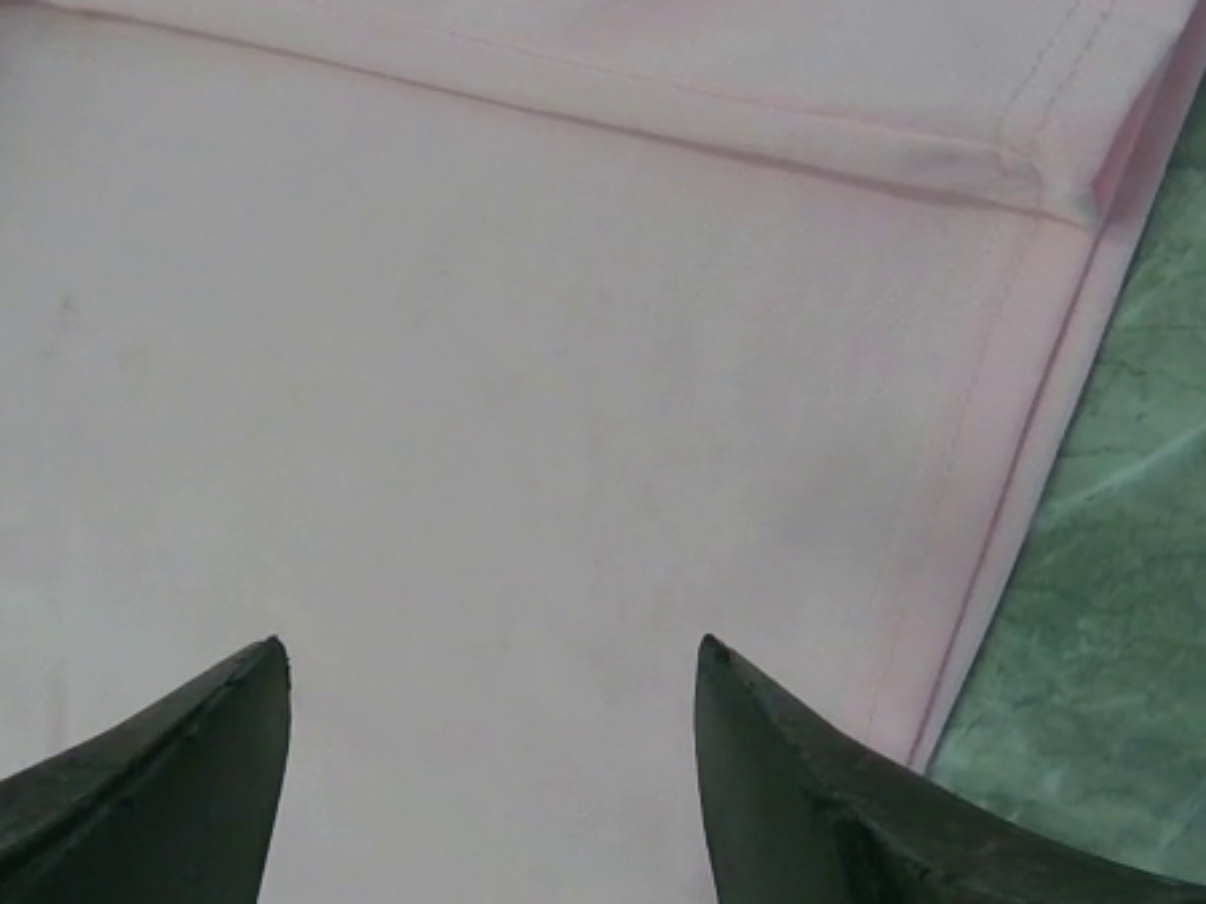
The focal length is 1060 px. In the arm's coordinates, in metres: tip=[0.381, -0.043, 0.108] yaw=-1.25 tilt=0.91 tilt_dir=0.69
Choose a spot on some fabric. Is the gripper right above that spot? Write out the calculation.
Fabric: pixel (482, 300)
Where the gripper would land: (683, 603)
Offset right in the image ≈ -0.050 m
Offset up in the image ≈ 0.070 m
Image right, in the arm's axes = (cos(yaw), sin(yaw)) = (cos(-1.25), sin(-1.25)) = (0.315, -0.949)
Image up, in the arm's axes = (-sin(yaw), cos(yaw)) = (0.949, 0.315)
Move = offset right × image right + offset up × image up = -0.050 × (0.315, -0.949) + 0.070 × (0.949, 0.315) = (0.051, 0.070) m
New position = tip + move = (0.381, -0.043) + (0.051, 0.070) = (0.432, 0.027) m
Length of the move = √(0.051² + 0.070²) = 0.087 m
Lined up (within 0.02 m)? 0.087 ≥ 0.02, so no
